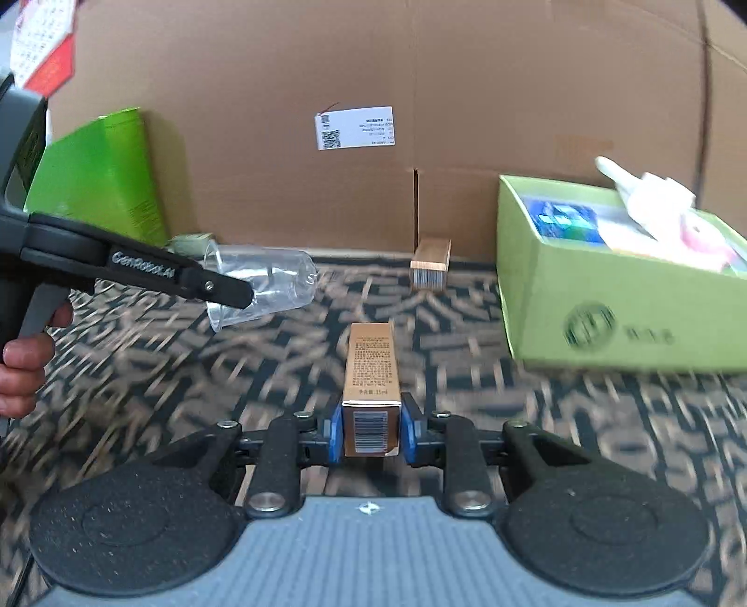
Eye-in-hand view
- what depth is the brown barcode box located at (372, 401) at
In inches, please. Just the number.
= 4.7
- what depth is the light green box located at (579, 304) at
In inches, please. Just the number.
= 7.1
- will need to grip the brown barcode box located at (372, 401), how wide is it
In inches, please. Just the number.
= 0.8
- The light green box located at (579, 304) to the brown barcode box located at (372, 401), how far? In inches, please. Just the number.
= 5.7
